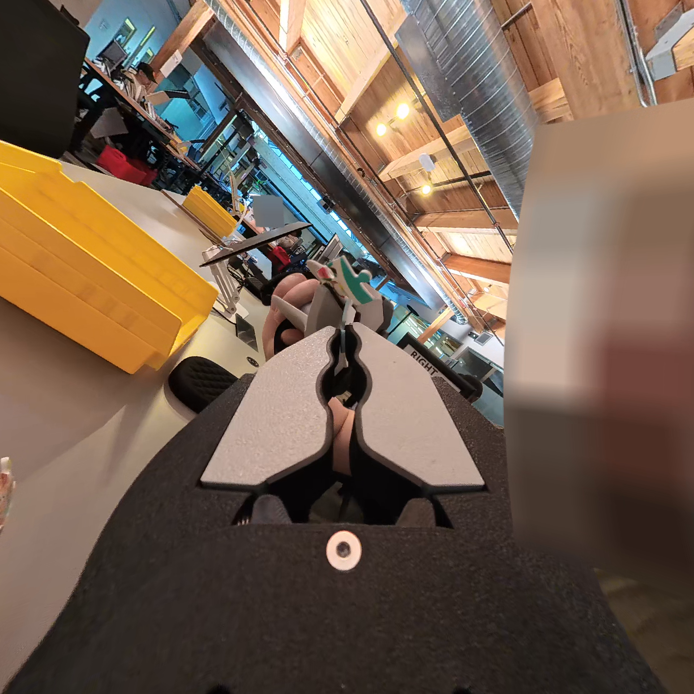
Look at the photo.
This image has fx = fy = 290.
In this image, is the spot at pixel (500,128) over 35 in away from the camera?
yep
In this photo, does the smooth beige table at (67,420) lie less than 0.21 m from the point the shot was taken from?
nope
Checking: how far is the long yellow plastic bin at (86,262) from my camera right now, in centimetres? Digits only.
30.1
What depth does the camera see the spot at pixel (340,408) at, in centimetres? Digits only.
49.9
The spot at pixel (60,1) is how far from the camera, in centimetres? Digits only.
416.2
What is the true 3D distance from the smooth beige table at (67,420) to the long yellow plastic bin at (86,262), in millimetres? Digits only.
159
